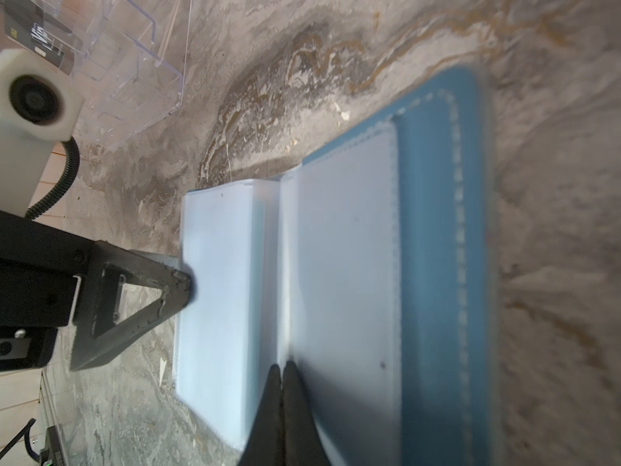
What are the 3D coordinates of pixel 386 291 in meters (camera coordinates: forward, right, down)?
(0.079, 0.021, 0.016)

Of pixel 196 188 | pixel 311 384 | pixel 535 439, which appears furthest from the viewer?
pixel 196 188

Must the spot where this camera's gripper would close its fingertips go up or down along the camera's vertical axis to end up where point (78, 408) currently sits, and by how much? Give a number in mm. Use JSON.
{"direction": "down", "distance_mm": 167}

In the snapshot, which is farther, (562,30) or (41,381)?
(41,381)

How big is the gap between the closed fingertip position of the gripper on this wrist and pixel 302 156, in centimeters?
8.1

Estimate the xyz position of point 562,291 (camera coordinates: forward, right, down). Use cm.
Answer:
(6.4, 5.4, 1.2)

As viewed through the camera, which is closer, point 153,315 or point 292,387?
point 292,387

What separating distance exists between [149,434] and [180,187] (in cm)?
17.0

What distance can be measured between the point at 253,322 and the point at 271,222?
37 mm

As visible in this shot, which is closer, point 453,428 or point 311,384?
point 453,428

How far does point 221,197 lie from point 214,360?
0.218ft

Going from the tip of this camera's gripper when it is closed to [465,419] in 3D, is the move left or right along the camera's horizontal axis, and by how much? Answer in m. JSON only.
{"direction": "right", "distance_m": 0.049}

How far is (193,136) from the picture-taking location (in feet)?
0.553

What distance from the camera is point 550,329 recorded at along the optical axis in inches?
2.54

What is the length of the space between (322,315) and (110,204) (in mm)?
310

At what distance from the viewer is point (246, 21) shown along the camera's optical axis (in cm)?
14.0

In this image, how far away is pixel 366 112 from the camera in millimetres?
94

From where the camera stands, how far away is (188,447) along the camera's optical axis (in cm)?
14.8

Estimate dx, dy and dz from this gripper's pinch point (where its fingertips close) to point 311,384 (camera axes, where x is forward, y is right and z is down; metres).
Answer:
(-0.002, 0.012, 0.001)

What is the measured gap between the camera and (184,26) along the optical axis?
18.8cm

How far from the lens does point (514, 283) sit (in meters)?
0.069

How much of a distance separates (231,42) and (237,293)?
0.451 feet

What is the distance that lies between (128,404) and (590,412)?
0.275 meters

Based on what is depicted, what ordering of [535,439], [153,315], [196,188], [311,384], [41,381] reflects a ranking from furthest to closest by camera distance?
[41,381], [196,188], [153,315], [311,384], [535,439]

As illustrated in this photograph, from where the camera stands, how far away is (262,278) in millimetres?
101

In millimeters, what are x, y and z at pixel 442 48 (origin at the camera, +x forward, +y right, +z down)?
(81, 38, -51)

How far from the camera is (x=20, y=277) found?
11.4 centimetres
